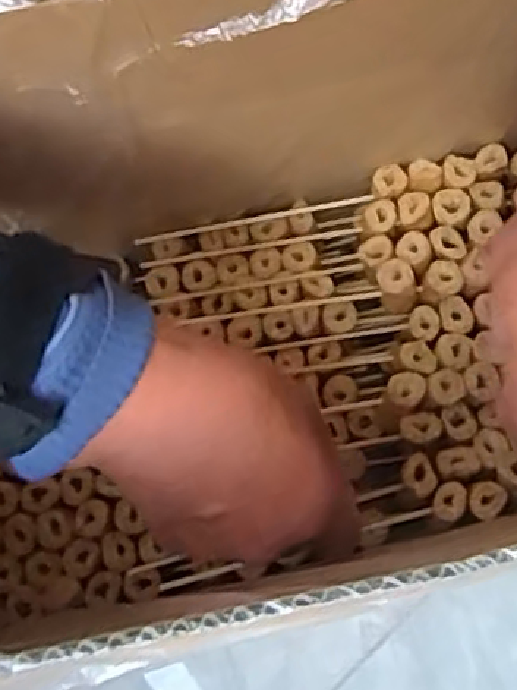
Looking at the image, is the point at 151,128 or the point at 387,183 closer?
the point at 151,128

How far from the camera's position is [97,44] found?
0.995 feet

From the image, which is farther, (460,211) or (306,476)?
(460,211)

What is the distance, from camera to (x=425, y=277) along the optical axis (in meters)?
0.453

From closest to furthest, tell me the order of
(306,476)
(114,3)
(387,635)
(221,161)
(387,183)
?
(114,3)
(306,476)
(221,161)
(387,183)
(387,635)

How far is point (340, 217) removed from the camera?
1.650 feet

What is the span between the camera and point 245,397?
12.45 inches

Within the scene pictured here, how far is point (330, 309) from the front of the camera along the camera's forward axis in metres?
0.475

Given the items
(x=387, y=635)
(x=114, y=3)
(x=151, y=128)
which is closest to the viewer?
(x=114, y=3)

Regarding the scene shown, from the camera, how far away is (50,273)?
0.966ft

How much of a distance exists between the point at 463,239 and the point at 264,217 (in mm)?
112

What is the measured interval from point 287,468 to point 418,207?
0.623 feet

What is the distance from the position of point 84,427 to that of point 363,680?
1.071ft

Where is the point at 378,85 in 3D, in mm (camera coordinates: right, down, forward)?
(51, -112, 364)

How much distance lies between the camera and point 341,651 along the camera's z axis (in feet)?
1.792

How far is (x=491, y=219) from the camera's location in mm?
448

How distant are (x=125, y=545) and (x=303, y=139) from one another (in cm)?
23.1

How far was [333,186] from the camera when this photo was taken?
473 millimetres

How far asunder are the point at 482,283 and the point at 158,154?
0.179 metres

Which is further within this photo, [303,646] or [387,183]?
[303,646]

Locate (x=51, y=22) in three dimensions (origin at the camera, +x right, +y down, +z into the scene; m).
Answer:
(-0.069, -0.108, 0.290)

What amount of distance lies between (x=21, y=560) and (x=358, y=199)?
10.26 inches

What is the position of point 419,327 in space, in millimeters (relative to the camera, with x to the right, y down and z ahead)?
(85, -9, 454)
